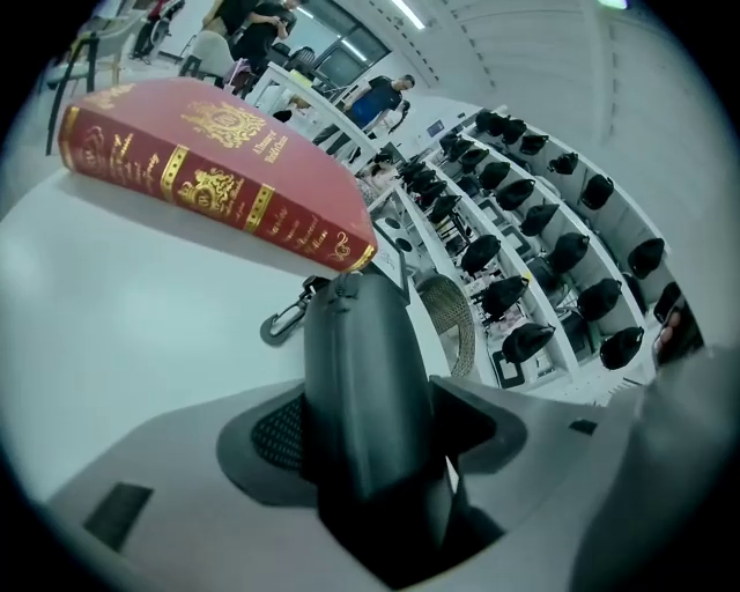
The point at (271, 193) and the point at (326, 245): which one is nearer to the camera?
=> the point at (271, 193)
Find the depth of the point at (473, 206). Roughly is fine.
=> 99 cm, roughly.
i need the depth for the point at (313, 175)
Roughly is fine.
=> Its depth is about 14 cm.
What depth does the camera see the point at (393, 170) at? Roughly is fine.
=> It's 175 cm away.
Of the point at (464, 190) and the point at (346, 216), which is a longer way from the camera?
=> It would be the point at (464, 190).
